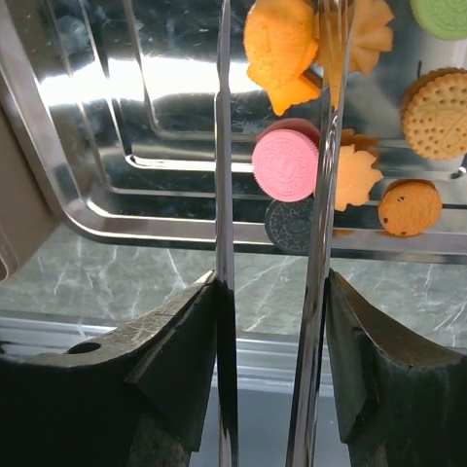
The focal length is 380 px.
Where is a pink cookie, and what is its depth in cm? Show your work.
Location: (284, 158)
Endpoints: (285, 129), (285, 201)
Size in pixels = 201 − 129 = 72 px
Physical size ≈ 4.5 cm
Depth = focal length × physical size ÷ size in pixels = 380 × 4.5 ÷ 72 = 23.8 cm
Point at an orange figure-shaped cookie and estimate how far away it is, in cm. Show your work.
Location: (280, 43)
Endpoints: (249, 58), (315, 55)
Size in pixels = √((315 − 249)² + (58 − 55)²) = 66 px
Physical size ≈ 3.4 cm
Depth = focal length × physical size ÷ size in pixels = 380 × 3.4 ÷ 66 = 19.6 cm
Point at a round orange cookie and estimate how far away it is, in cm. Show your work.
Location: (410, 206)
Endpoints: (378, 208), (442, 208)
Size in pixels = 442 − 378 = 64 px
Physical size ≈ 4.1 cm
Depth = focal length × physical size ÷ size in pixels = 380 × 4.1 ÷ 64 = 24.3 cm
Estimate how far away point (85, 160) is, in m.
0.26
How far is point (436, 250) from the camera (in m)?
0.27
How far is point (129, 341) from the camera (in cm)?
8.0
